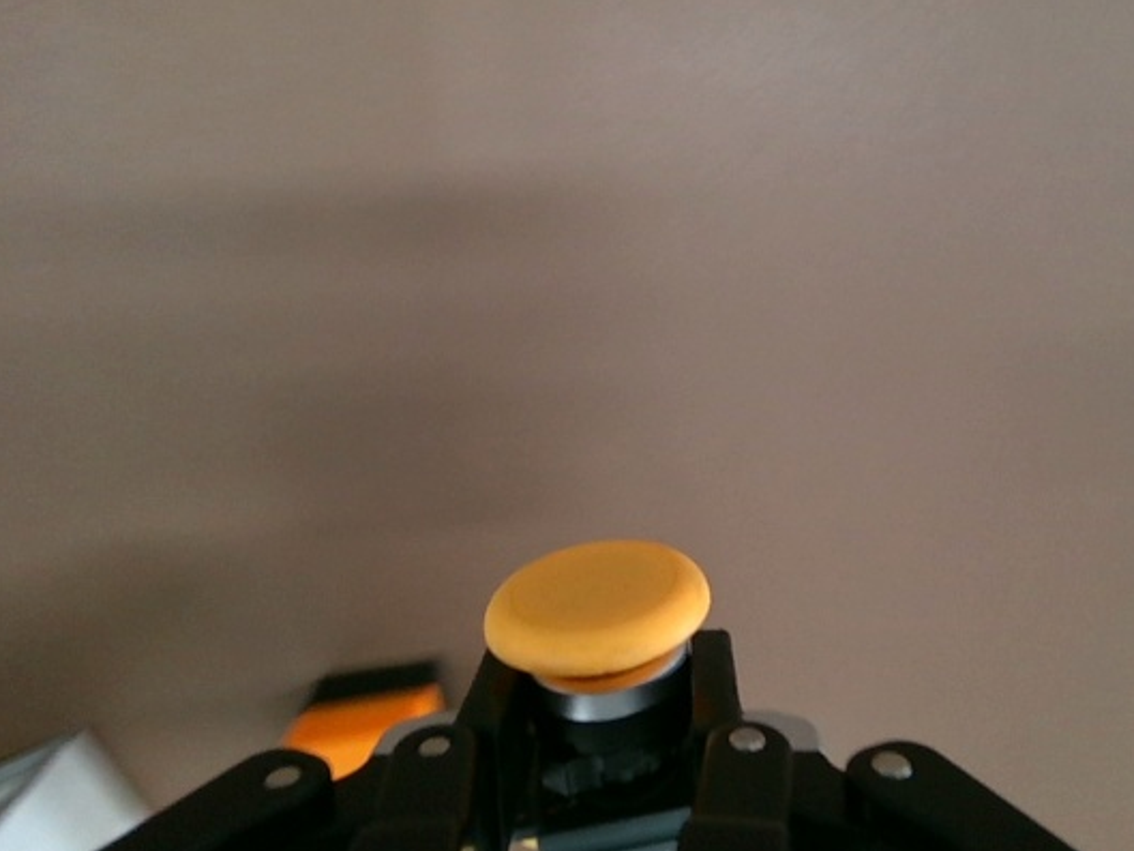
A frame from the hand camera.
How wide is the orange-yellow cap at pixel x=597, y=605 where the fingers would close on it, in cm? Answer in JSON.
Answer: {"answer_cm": 3.7}
